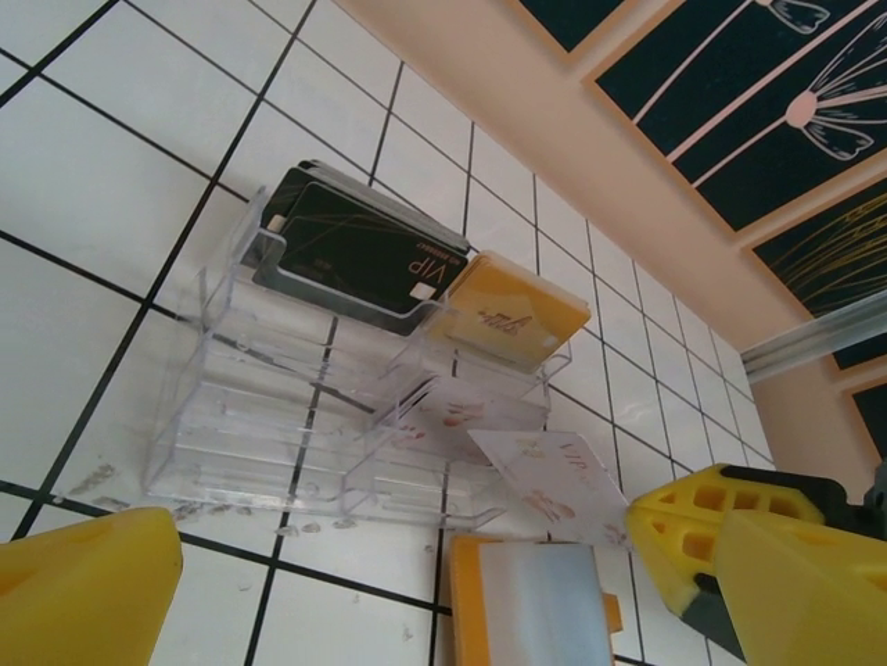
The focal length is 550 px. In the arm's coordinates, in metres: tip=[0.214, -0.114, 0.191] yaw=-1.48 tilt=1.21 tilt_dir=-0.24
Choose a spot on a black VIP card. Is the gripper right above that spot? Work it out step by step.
Black VIP card: pixel (354, 250)
Where the gripper would land: (124, 638)
Gap right in the image ≈ 0.020 m
Gap up in the image ≈ 0.141 m
Image right, in the arm's axes = (cos(yaw), sin(yaw)) = (cos(-1.48), sin(-1.48)) = (0.091, -0.996)
Image up, in the arm's axes = (-sin(yaw), cos(yaw)) = (0.996, 0.091)
Move = gap right × image right + gap up × image up = 0.020 × (0.091, -0.996) + 0.141 × (0.996, 0.091) = (0.142, -0.007) m
New position = tip + move = (0.214, -0.114) + (0.142, -0.007) = (0.356, -0.121) m
Distance to move = √(0.142² + (-0.007)²) = 0.142 m
Lined up (within 0.02 m)? 0.142 ≥ 0.02, so no
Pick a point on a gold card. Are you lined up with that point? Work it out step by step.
Gold card: pixel (505, 319)
Where the gripper would land: (124, 638)
Gap right in the image ≈ 0.113 m
Gap up in the image ≈ 0.151 m
Image right, in the arm's axes = (cos(yaw), sin(yaw)) = (cos(-1.48), sin(-1.48)) = (0.091, -0.996)
Image up, in the arm's axes = (-sin(yaw), cos(yaw)) = (0.996, 0.091)
Move = gap right × image right + gap up × image up = 0.113 × (0.091, -0.996) + 0.151 × (0.996, 0.091) = (0.161, -0.099) m
New position = tip + move = (0.214, -0.114) + (0.161, -0.099) = (0.375, -0.213) m
Distance to move = √(0.161² + (-0.099)²) = 0.189 m
Lined up (within 0.02 m)? 0.189 ≥ 0.02, so no
